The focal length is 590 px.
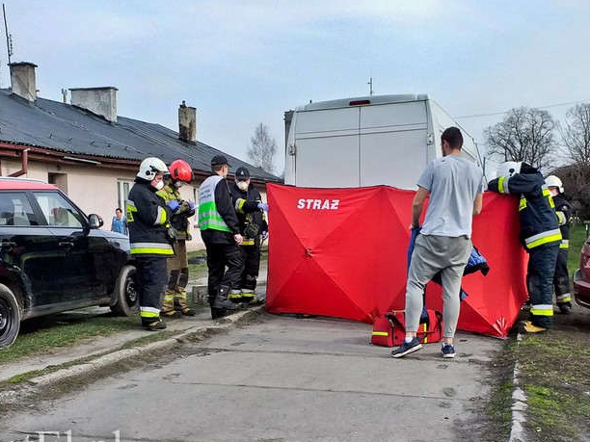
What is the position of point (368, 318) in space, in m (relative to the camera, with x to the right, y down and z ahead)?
(0.93, 1.22, 7.39)

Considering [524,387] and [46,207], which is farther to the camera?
[46,207]

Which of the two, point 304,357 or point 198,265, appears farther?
point 198,265

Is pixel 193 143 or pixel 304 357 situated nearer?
pixel 304 357

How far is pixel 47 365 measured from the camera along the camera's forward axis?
5.36m

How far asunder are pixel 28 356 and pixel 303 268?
339cm

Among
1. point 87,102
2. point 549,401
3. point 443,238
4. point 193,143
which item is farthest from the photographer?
point 193,143

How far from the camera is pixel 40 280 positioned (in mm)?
6647

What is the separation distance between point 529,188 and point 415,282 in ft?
6.24

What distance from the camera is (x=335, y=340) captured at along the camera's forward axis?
6.58 metres

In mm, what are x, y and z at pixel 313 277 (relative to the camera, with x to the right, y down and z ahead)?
(246, 741, 7702)

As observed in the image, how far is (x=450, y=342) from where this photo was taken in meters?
5.59

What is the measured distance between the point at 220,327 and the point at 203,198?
5.79ft

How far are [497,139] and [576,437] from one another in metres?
66.7

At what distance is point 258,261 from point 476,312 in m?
3.34

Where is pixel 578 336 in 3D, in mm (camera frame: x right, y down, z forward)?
(3272, 1333, 6690)

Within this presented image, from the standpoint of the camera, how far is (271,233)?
8.13m

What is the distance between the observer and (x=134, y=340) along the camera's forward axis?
6.33 metres

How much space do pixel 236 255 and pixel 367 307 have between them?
1.82 meters

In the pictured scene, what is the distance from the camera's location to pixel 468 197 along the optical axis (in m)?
5.61

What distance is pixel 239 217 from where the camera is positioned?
26.2ft

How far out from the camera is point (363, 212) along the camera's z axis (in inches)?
292

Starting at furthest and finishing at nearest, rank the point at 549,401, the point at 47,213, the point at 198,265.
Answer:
1. the point at 198,265
2. the point at 47,213
3. the point at 549,401
